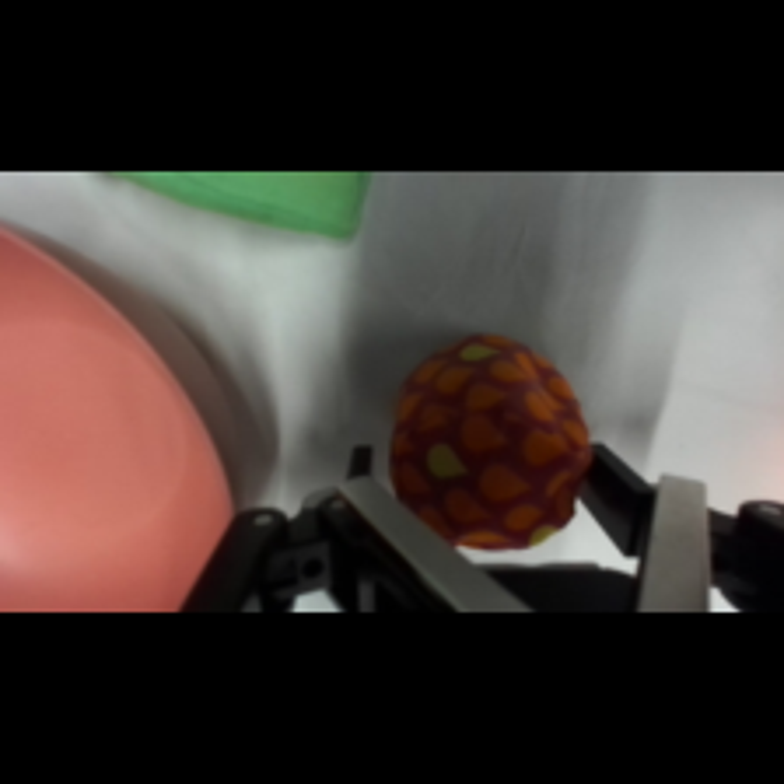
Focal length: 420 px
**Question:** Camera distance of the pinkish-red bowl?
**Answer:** 0.172 metres or so.

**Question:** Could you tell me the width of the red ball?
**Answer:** Maybe 0.058 metres.

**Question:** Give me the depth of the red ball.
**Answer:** 0.121 metres.

